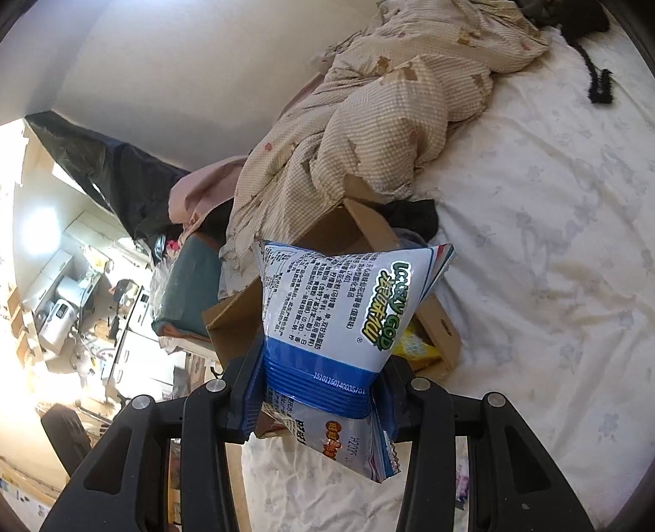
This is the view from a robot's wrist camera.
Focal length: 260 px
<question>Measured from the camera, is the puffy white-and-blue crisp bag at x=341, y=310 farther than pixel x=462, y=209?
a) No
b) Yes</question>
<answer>a) No</answer>
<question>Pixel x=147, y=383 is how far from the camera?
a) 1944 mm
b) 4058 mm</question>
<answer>a) 1944 mm</answer>
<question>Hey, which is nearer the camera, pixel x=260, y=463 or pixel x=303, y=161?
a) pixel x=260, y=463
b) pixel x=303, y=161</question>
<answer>a) pixel x=260, y=463</answer>
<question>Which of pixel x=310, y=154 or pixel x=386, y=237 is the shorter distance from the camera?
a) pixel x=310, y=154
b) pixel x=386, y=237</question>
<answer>b) pixel x=386, y=237</answer>
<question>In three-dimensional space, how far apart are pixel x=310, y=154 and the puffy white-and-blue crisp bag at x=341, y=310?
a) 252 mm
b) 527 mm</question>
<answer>b) 527 mm</answer>
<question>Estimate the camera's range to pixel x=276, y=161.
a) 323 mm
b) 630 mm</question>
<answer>b) 630 mm</answer>
